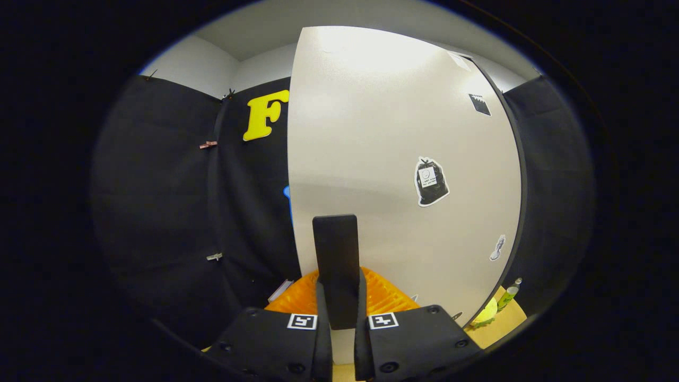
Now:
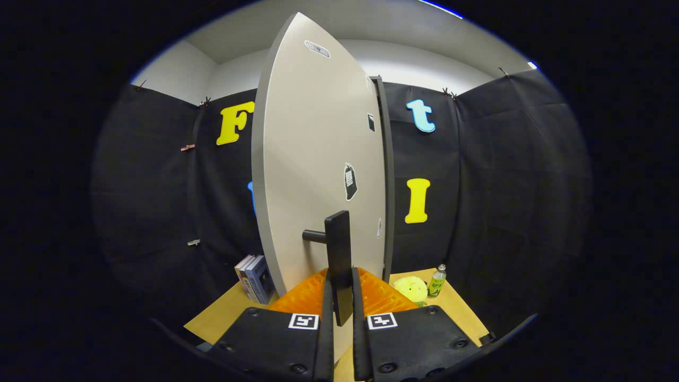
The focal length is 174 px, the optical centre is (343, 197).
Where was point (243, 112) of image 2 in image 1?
[275, 102]
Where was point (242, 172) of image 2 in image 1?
[275, 174]
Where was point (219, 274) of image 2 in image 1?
[246, 294]
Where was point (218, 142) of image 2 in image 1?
[246, 137]
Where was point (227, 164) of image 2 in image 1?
[256, 163]
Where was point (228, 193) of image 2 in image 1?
[258, 199]
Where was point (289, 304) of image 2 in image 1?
on the gripper
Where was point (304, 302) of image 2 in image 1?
on the gripper
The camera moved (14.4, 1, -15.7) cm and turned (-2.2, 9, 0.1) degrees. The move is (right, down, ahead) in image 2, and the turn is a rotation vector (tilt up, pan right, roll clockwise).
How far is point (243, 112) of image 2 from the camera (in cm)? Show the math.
In image 1: (275, 102)
Lens distortion: too large to triangulate
Depth ≈ 76.2 cm
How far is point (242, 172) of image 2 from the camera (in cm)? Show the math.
In image 1: (275, 174)
Lens distortion: too large to triangulate
Depth ≈ 80.3 cm
